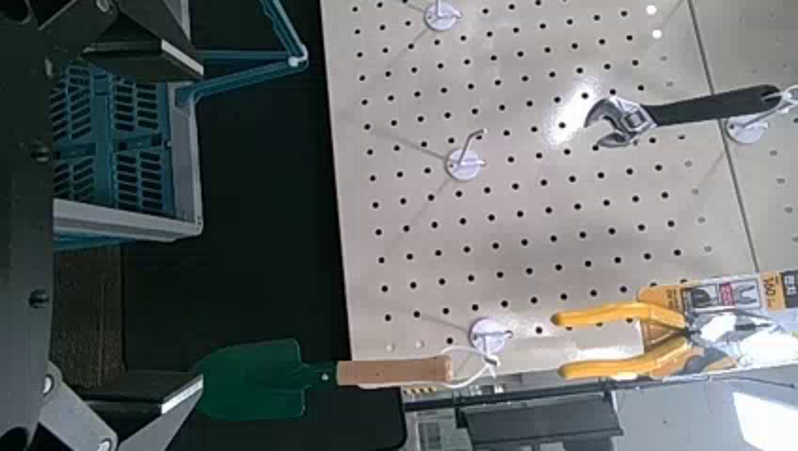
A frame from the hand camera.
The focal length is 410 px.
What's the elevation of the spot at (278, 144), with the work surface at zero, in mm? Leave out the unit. 0
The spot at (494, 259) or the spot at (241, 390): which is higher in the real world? spot at (241, 390)
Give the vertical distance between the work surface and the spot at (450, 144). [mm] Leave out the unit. 25
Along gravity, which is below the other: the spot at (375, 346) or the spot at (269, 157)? spot at (269, 157)
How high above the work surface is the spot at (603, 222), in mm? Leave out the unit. 27
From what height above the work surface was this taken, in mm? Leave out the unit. 435
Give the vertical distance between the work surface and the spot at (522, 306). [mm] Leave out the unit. 25
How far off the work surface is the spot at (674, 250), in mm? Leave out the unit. 27
